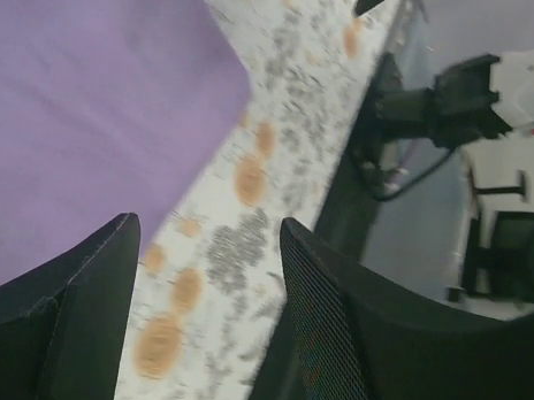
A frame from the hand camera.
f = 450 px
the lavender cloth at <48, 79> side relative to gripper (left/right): Left.
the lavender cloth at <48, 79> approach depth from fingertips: 8.2 cm.
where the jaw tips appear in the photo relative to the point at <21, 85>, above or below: Below.
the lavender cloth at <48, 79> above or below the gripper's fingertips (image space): Above.
